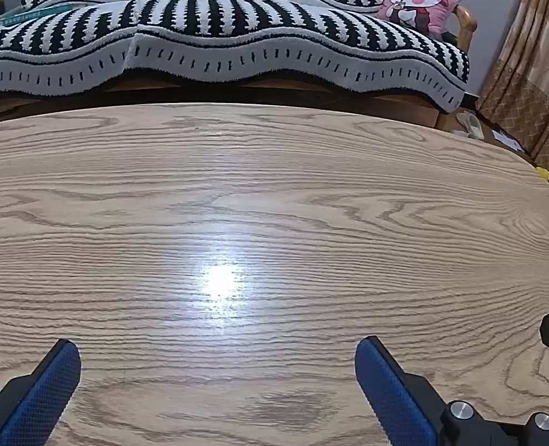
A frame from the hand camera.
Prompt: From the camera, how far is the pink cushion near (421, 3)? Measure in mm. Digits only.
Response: 957

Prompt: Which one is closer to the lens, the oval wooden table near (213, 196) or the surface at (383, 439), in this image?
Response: surface at (383, 439)

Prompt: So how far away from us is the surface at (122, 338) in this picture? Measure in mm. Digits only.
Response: 195

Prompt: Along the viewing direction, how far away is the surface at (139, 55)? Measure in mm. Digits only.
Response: 747

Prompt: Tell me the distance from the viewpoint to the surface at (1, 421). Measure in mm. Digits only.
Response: 50

